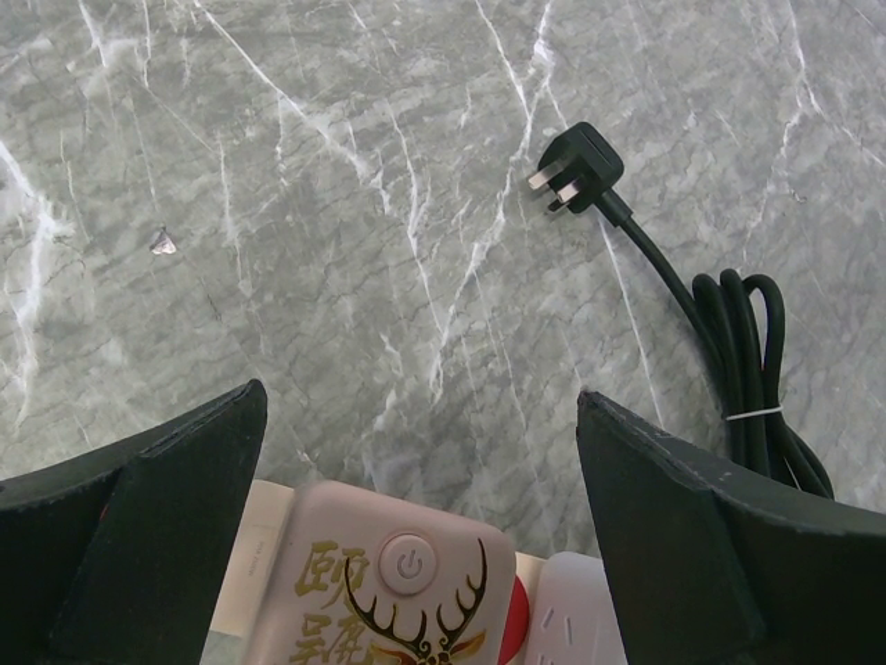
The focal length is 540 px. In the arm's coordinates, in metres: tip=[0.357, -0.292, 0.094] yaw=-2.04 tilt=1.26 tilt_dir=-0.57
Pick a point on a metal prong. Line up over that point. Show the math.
Metal prong: at (536, 180)
Spot straight below the gripper: (368, 443)
Error right in the picture ≈ 0.071 m
Error up in the picture ≈ 0.130 m
Picture right, in the arm's axes = (cos(yaw), sin(yaw)) = (cos(-2.04), sin(-2.04)) = (-0.452, -0.892)
Picture up, in the arm's axes = (-sin(yaw), cos(yaw)) = (0.892, -0.452)
Move = error right · picture right + error up · picture up = 0.071 · (-0.452, -0.892) + 0.130 · (0.892, -0.452) = (0.084, -0.122) m
Goal = tip + move = (0.357, -0.292) + (0.084, -0.122) = (0.441, -0.414) m
Length of the move = √(0.084² + (-0.122)²) = 0.148 m
Already lined up (within 0.02 m)? 0.148 ≥ 0.02, so no
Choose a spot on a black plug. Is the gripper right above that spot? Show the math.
Black plug: at (579, 165)
Spot straight below the gripper: (368, 443)
Error right in the picture ≈ 0.086 m
Error up in the picture ≈ 0.132 m
Picture right, in the arm's axes = (cos(yaw), sin(yaw)) = (cos(-2.04), sin(-2.04)) = (-0.452, -0.892)
Picture up, in the arm's axes = (-sin(yaw), cos(yaw)) = (0.892, -0.452)
Move = error right · picture right + error up · picture up = 0.086 · (-0.452, -0.892) + 0.132 · (0.892, -0.452) = (0.079, -0.136) m
Goal = tip + move = (0.357, -0.292) + (0.079, -0.136) = (0.436, -0.428) m
Length of the move = √(0.079² + (-0.136)²) = 0.157 m
Lined up (within 0.02 m)? 0.157 ≥ 0.02, so no
